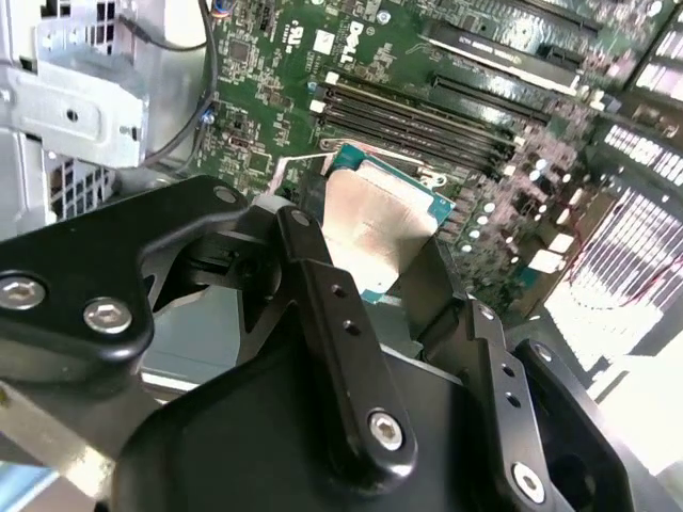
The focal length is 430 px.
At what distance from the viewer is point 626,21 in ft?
0.90

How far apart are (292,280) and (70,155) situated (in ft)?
0.71

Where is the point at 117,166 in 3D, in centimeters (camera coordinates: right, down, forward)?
(-12.9, -5.1, 24.4)

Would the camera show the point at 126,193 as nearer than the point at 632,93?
No

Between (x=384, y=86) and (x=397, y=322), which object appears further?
(x=397, y=322)

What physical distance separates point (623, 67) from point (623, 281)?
14.7 centimetres

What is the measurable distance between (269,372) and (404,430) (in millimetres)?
24

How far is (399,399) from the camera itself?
0.228 ft

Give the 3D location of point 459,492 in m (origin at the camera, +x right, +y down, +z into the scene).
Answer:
(0.019, 0.038, 0.067)

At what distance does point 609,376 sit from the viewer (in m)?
0.26

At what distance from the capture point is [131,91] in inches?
8.86

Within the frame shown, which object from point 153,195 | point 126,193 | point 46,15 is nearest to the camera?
point 153,195

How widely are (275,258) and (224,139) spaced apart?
9.56 inches

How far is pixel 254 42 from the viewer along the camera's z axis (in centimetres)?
28.3

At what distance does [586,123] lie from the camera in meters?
0.31

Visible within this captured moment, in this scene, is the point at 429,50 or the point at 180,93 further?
the point at 180,93

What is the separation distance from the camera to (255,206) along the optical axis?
11.6 centimetres

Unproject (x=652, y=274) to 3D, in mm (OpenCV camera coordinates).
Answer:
(190, 13, 254)

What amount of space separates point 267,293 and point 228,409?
0.151 feet

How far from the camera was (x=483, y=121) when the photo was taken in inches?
12.14

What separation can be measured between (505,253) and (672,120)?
15.4cm

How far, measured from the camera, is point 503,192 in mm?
340

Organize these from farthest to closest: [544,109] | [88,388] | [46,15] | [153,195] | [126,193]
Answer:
[126,193] > [544,109] > [46,15] > [153,195] > [88,388]
